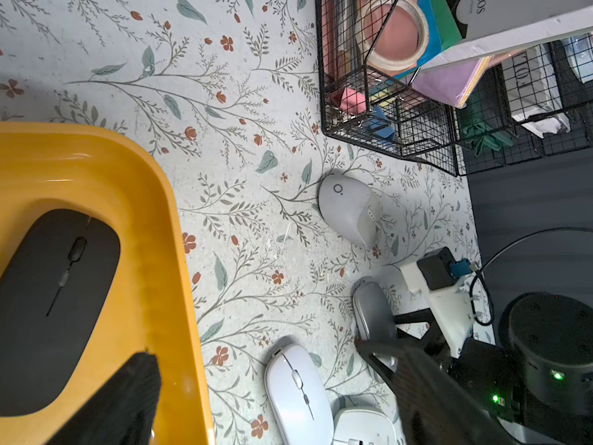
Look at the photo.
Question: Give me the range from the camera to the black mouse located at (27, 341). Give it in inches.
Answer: I'd estimate 6.8 inches.

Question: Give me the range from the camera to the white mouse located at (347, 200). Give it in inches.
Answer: I'd estimate 14.6 inches.

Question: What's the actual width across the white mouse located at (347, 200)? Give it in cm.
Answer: roughly 8.2 centimetres

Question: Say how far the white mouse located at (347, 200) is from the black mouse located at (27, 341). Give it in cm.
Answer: ~30.4 centimetres

